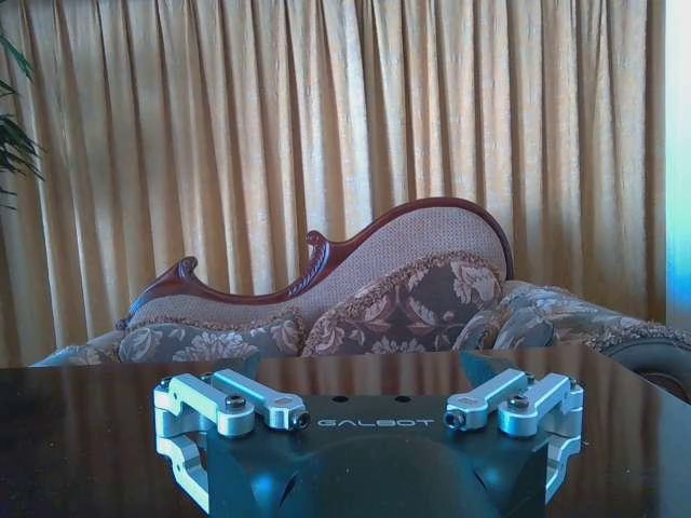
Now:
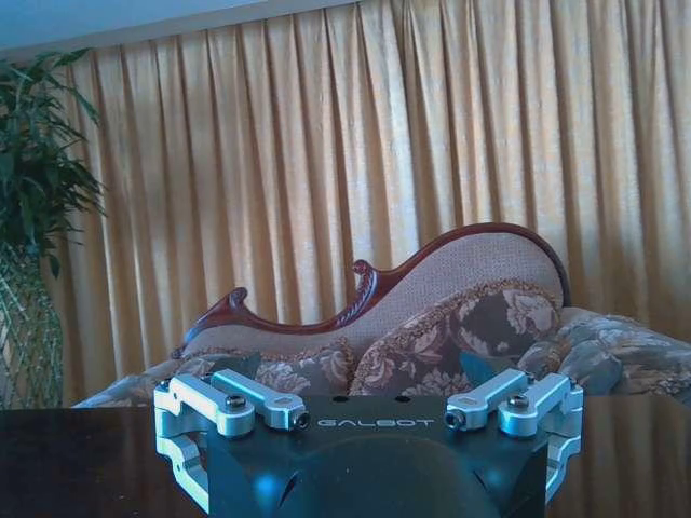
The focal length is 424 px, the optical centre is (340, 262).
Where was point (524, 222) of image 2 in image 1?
[473, 199]
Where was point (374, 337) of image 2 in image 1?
[325, 306]
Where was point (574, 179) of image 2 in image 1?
[522, 159]
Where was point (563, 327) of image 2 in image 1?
[504, 297]
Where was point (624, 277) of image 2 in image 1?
[562, 254]
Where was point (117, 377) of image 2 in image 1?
[56, 347]
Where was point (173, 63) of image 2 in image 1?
[117, 16]
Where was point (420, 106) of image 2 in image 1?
[377, 79]
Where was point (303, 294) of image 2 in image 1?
[256, 265]
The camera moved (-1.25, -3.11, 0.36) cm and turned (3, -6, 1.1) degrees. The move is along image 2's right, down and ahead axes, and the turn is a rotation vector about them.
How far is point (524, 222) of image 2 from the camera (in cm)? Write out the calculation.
Match in image 1: (473, 199)
Lens distortion: small
Without the rotation = (473, 199) rotated by (-3, 6, -1.1) degrees = (521, 216)
Shift in y = 216 - 222 = -6 px, too small to triangulate
Depth by eye ≈ 220.2 cm
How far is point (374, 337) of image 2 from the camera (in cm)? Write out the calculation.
Match in image 1: (325, 306)
Lens distortion: small
Without the rotation = (325, 306) rotated by (-3, 6, -1.1) degrees = (371, 329)
Shift in y = 329 - 337 = -8 px, too small to triangulate
Depth by eye ≈ 169.8 cm
